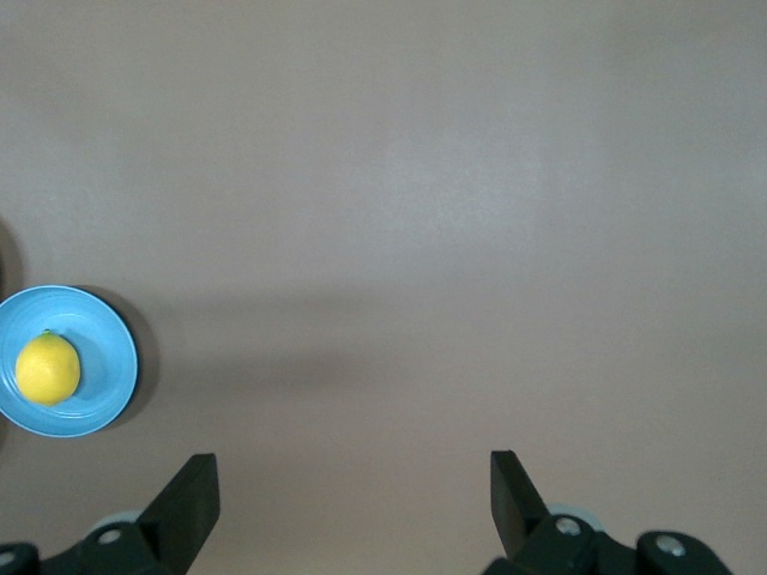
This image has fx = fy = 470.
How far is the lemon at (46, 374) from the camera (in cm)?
53.0
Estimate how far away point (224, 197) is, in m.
0.586
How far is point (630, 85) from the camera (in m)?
0.577
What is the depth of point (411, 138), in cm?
58.1
